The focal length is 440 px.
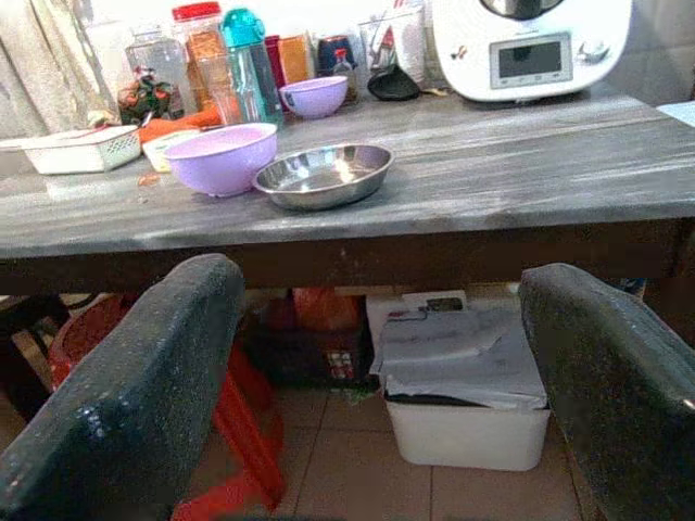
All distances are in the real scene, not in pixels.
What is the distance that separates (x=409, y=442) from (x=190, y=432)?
0.92 metres

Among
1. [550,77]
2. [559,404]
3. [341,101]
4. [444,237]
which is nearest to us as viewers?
[559,404]

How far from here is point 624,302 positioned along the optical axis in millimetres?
74

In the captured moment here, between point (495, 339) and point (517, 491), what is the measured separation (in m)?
0.30

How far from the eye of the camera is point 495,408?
2.618 feet

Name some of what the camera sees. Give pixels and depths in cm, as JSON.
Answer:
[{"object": "steel bowl", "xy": [324, 175], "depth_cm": 50.2}]

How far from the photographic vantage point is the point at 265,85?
30.19 inches

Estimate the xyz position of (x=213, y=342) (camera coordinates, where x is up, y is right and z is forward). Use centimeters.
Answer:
(-1.6, -2.5, 8.3)

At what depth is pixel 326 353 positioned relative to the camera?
111.4 centimetres

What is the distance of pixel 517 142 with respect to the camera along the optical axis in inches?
20.23

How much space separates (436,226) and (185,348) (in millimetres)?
326

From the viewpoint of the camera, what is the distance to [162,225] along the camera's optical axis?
471mm

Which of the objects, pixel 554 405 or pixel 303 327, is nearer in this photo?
pixel 554 405

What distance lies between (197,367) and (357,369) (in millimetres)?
1081

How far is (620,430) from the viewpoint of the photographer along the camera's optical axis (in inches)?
2.63

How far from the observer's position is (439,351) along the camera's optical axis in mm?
846

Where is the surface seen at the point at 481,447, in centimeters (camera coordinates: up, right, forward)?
(-38.0, 26.7, 87.2)

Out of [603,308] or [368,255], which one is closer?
[603,308]
